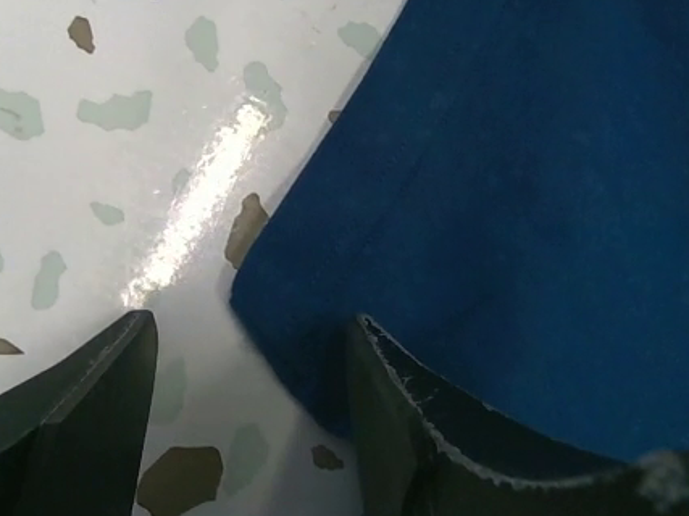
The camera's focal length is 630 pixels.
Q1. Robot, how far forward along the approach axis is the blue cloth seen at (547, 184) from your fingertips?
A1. Around 0.04 meters to go.

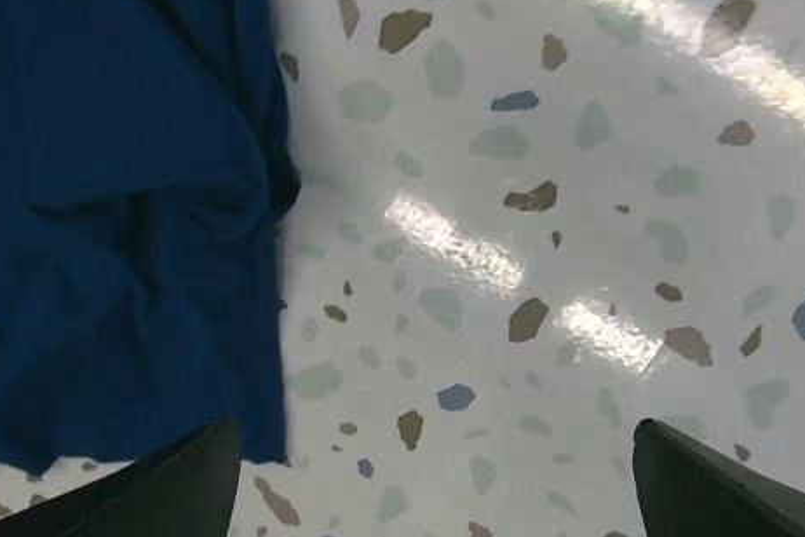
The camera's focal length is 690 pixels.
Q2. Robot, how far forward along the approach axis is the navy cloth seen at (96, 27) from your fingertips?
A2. Around 0.15 meters to go.

